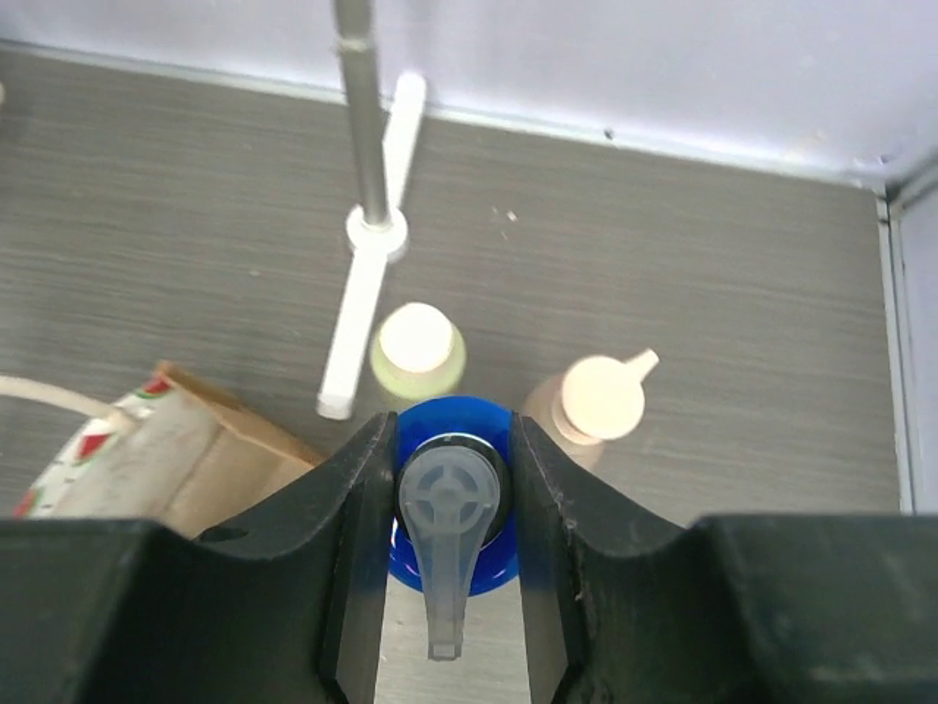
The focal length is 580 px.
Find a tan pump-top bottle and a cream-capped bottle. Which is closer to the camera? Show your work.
Tan pump-top bottle: pixel (588, 407), depth ≈ 32.0 cm
Cream-capped bottle: pixel (418, 348), depth ≈ 37.6 cm
Compare the depths: 32.0 < 37.6
Closer to the camera: tan pump-top bottle
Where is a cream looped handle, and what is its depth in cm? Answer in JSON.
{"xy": [98, 407], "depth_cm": 34.9}
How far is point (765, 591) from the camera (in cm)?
3.1
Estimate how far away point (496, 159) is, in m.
0.60
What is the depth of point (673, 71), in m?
0.55
